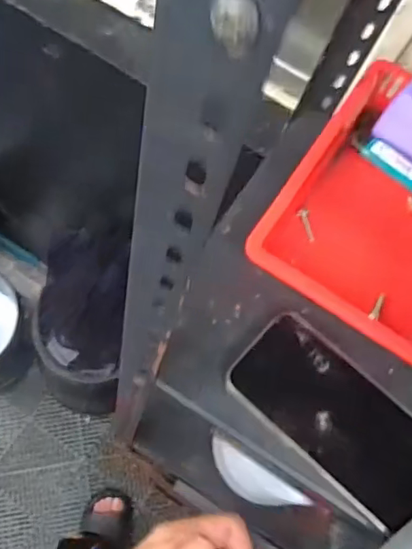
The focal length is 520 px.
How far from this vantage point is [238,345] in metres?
0.38

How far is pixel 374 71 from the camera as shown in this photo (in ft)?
1.61

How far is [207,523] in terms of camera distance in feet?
1.08

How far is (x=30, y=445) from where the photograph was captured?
56.35 inches

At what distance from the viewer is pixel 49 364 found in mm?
1115

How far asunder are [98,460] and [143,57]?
112.7 centimetres

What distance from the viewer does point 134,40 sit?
2.185 ft

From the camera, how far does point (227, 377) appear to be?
36.4 cm

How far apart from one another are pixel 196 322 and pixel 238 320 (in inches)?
1.35

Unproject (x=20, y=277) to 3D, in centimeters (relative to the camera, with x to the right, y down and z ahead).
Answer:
(-60.5, 1.1, 161.9)

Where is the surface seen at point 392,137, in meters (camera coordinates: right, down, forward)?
(0.154, -0.114, 0.472)

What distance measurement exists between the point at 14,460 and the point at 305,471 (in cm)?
129.1

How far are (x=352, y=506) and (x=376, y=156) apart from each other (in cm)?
28.5

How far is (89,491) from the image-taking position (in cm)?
139.8

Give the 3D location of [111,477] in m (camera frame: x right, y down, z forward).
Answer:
(-0.270, 0.575, 1.412)

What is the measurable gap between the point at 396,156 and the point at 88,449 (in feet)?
4.06

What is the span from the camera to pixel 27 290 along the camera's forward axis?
1.64 m
